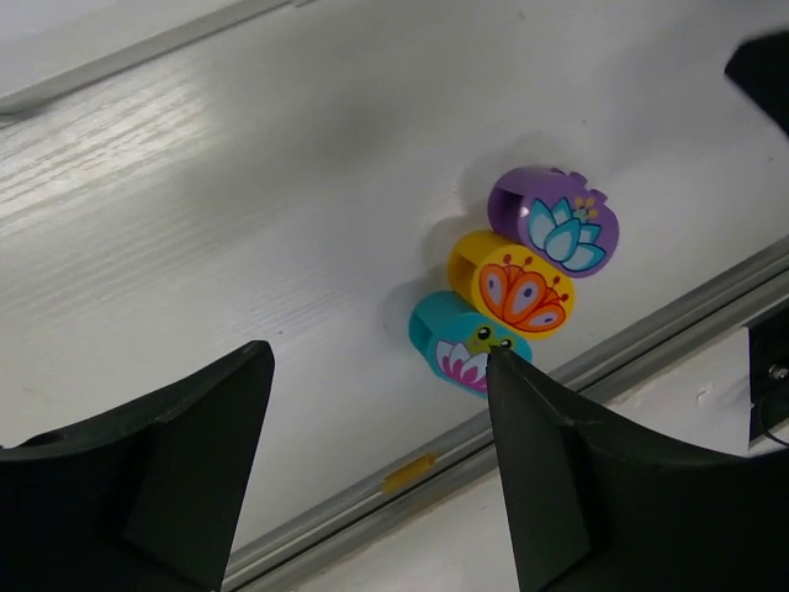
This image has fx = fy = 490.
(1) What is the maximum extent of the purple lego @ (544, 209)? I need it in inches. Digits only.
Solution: 2.7
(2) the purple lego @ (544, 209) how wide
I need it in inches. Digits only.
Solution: 1.6
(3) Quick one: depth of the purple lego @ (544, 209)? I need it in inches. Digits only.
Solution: 8.9
